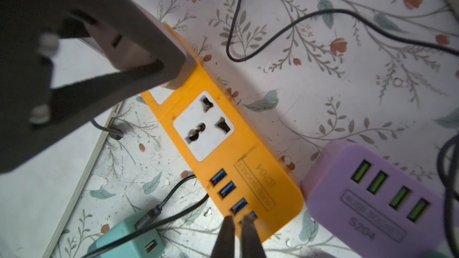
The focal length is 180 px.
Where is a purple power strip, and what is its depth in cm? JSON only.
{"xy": [374, 228], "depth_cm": 9.7}
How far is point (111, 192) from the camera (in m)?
0.176
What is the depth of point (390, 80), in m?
0.125
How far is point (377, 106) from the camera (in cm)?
12.6
